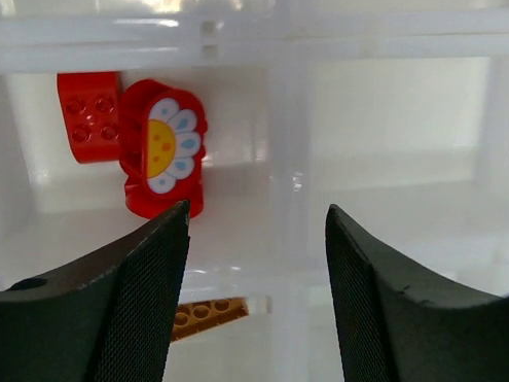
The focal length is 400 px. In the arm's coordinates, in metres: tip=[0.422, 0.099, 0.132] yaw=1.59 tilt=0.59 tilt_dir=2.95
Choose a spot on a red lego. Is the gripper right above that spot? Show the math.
Red lego: pixel (86, 95)
Spot straight below the gripper: (239, 133)
Gap right in the picture ≈ -0.085 m
Gap up in the picture ≈ 0.030 m
Picture right, in the arm's axes = (cos(yaw), sin(yaw)) = (cos(1.59), sin(1.59)) = (-0.019, 1.000)
Picture up, in the arm's axes = (-sin(yaw), cos(yaw)) = (-1.000, -0.019)
Move = gap right × picture right + gap up × picture up = -0.085 × (-0.019, 1.000) + 0.030 × (-1.000, -0.019) = (-0.028, -0.086) m
Goal = tip + move = (0.422, 0.099) + (-0.028, -0.086) = (0.394, 0.013) m
Length of the move = √((-0.028)² + (-0.086)²) = 0.090 m
Lined up (within 0.02 m)? 0.090 ≥ 0.02, so no
